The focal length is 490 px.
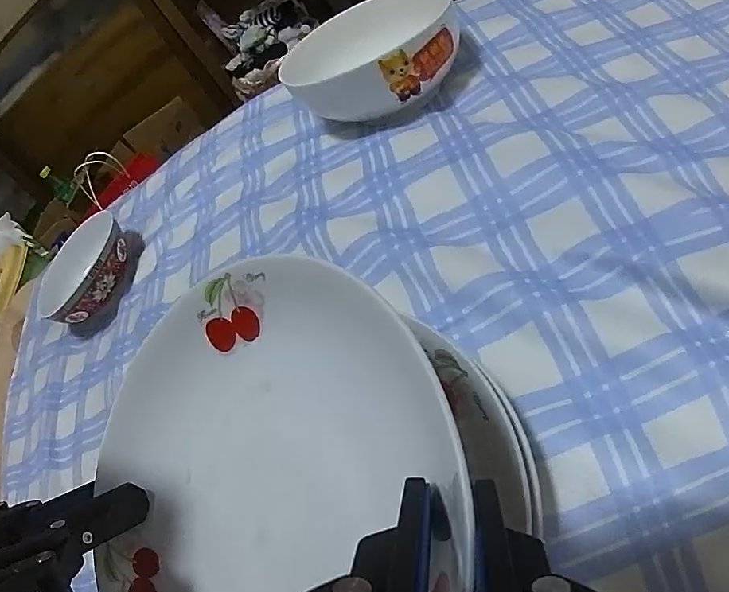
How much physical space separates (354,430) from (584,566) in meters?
0.097

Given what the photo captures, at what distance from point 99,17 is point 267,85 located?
0.589 m

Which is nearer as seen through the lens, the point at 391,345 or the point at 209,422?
the point at 391,345

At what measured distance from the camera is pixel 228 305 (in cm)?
18.9

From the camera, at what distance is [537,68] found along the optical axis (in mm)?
294

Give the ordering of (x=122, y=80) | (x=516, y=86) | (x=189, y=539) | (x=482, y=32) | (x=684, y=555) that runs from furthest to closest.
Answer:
(x=122, y=80) > (x=482, y=32) > (x=516, y=86) > (x=189, y=539) > (x=684, y=555)

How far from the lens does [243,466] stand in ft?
0.566

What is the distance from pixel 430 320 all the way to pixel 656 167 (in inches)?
5.29

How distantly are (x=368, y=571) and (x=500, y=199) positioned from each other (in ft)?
0.651

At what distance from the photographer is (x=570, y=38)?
29.7cm

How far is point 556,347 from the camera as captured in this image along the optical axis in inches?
7.35

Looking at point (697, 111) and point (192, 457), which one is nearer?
point (192, 457)

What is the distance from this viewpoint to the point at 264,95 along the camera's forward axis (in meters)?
0.449

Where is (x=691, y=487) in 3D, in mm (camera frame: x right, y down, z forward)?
(114, 65, 135)

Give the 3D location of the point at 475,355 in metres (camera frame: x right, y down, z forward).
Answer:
(0.047, 0.025, 0.205)

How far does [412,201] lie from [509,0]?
0.239 meters

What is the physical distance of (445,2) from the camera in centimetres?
30.3

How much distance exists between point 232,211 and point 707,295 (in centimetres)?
31.6

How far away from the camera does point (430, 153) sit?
0.283 m

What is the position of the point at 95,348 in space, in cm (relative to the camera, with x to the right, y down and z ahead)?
(-23.8, 3.6, 38.5)

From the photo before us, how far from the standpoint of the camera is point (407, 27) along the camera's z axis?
1.154ft

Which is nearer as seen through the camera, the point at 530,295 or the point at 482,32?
the point at 530,295

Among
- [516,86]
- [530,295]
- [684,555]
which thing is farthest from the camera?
[516,86]
